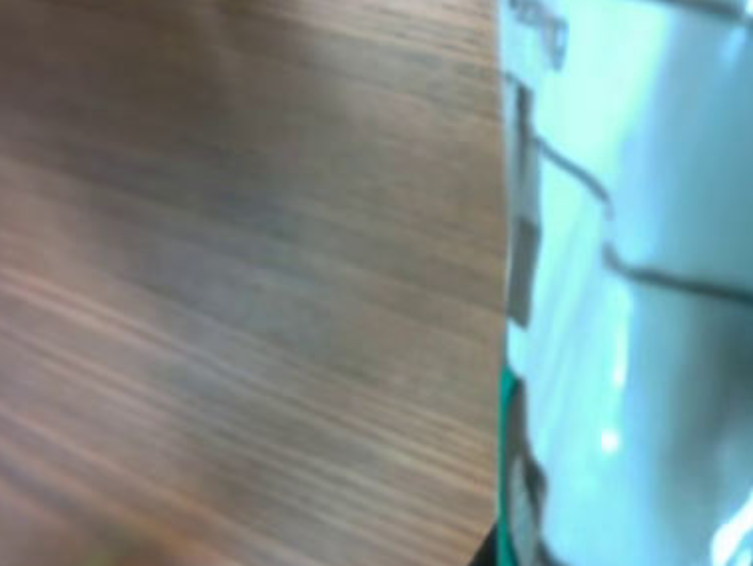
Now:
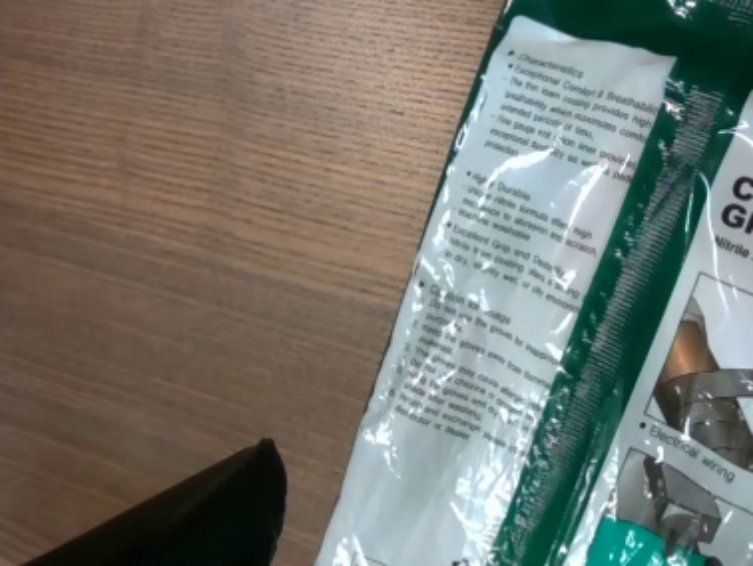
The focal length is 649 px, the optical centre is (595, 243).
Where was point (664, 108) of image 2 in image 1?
out of view
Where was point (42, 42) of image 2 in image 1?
out of view
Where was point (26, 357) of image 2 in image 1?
[74, 109]
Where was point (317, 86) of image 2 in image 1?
out of view
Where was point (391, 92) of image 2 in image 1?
out of view
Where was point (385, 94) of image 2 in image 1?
out of view
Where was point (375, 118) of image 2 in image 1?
out of view
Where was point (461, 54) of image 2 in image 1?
out of view
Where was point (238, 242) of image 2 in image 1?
out of view
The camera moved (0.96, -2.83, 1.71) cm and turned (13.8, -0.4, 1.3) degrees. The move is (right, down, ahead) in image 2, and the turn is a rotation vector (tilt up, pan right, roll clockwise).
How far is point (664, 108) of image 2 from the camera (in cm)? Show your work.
Same point in image 1: out of view, so can't triangulate
Depth ≈ 16.1 cm
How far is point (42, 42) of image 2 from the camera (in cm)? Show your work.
Same point in image 1: out of view, so can't triangulate
Depth ≈ 22.8 cm
